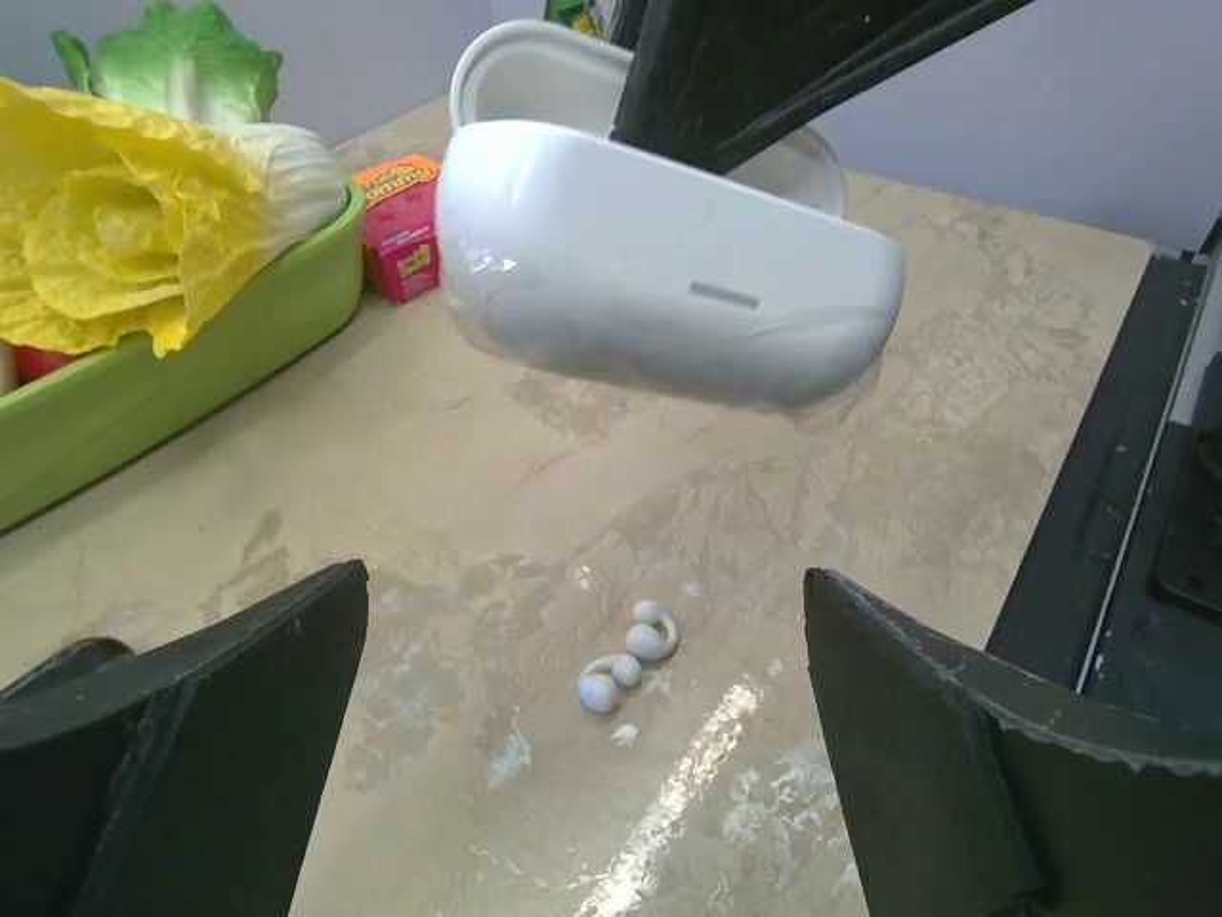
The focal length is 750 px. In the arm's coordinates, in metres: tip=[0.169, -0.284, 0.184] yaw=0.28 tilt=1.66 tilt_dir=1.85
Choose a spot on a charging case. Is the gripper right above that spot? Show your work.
Charging case: at (608, 262)
Where the gripper would land: (582, 587)
Offset right in the image: about 0.011 m
Offset up in the image: about -0.015 m (measured parallel to the ground, though from here the point appears above the landing spot)
Image right, in the arm's axes = (cos(yaw), sin(yaw)) = (cos(0.28), sin(0.28)) = (0.961, 0.276)
Image up, in the arm's axes = (-sin(yaw), cos(yaw)) = (-0.276, 0.961)
Move = offset right * image right + offset up * image up = 0.011 * (0.961, 0.276) + (-0.015) * (-0.276, 0.961) = (0.015, -0.011) m
Target = tip + move = (0.169, -0.284) + (0.015, -0.011) = (0.184, -0.295) m
Distance to move = sqrt(0.015^2 + (-0.011)^2) = 0.019 m
Lined up (within 0.02 m)? 0.019 < 0.02, so yes
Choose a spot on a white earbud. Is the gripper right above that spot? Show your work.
White earbud: at (596, 686)
Where the gripper would land: (582, 587)
Offset right in the image: about -0.014 m
Offset up in the image: about 0.068 m (measured parallel to the ground, though from here the point appears below the landing spot)
Image right, in the arm's axes = (cos(yaw), sin(yaw)) = (cos(0.28), sin(0.28)) = (0.961, 0.276)
Image up, in the arm's axes = (-sin(yaw), cos(yaw)) = (-0.276, 0.961)
Move = offset right * image right + offset up * image up = -0.014 * (0.961, 0.276) + 0.068 * (-0.276, 0.961) = (-0.032, 0.061) m
Target = tip + move = (0.169, -0.284) + (-0.032, 0.061) = (0.137, -0.223) m
Distance to move = sqrt((-0.032)^2 + 0.061^2) = 0.069 m
Lined up (within 0.02 m)? 0.069 >= 0.02, so no
